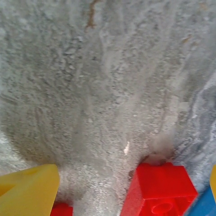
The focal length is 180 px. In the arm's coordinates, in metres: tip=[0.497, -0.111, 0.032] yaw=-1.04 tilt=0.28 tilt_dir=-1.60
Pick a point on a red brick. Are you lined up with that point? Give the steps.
Red brick: at (159, 189)
Where the gripper would land: (129, 157)
Offset right in the picture ~ 0.011 m
Offset up in the picture ~ -0.007 m
Picture right, in the arm's axes = (cos(yaw), sin(yaw)) = (cos(-1.04), sin(-1.04)) = (0.506, -0.862)
Picture up, in the arm's axes = (-sin(yaw), cos(yaw)) = (0.862, 0.506)
Move = offset right * picture right + offset up * picture up = 0.011 * (0.506, -0.862) + (-0.007) * (0.862, 0.506) = (0.000, -0.013) m
Target = tip + move = (0.497, -0.111) + (0.000, -0.013) = (0.497, -0.124) m
Distance to move = sqrt(0.000**2 + (-0.013)**2) = 0.013 m
Lined up (within 0.02 m)? 0.013 < 0.02, so yes
